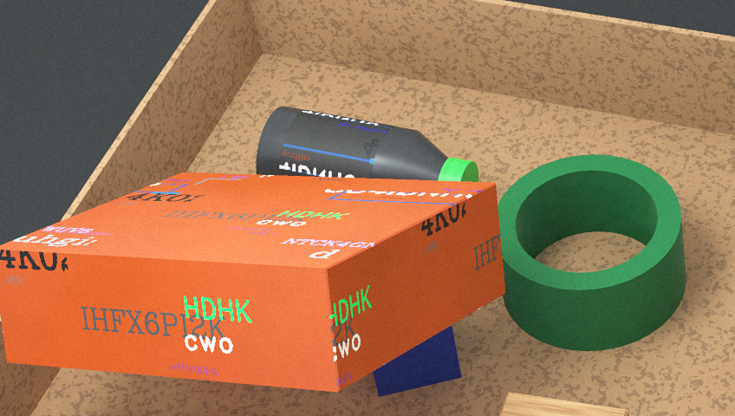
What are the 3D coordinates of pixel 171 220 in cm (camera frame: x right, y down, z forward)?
(-9.7, 0.6, 116.7)

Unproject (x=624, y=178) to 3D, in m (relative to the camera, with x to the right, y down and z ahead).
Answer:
(0.139, -0.016, 1.273)

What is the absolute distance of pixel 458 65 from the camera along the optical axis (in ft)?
4.59

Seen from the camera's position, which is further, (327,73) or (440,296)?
(327,73)

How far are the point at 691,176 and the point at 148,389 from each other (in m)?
0.33

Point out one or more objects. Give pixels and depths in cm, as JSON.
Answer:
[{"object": "box", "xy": [253, 277], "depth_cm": 106.7}]

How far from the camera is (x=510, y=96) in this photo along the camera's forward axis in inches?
55.17

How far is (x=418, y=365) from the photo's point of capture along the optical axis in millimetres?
1239

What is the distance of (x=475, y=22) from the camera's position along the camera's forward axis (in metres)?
1.37

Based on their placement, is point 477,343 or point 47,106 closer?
point 477,343

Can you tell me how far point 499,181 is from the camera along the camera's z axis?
53.23 inches

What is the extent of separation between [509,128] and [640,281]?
190mm

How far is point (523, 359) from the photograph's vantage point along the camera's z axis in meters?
1.25

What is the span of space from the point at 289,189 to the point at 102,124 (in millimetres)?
268

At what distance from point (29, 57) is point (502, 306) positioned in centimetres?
39.1

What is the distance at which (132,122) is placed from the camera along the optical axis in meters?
1.33

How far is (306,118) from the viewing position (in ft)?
4.38

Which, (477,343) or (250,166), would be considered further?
(250,166)
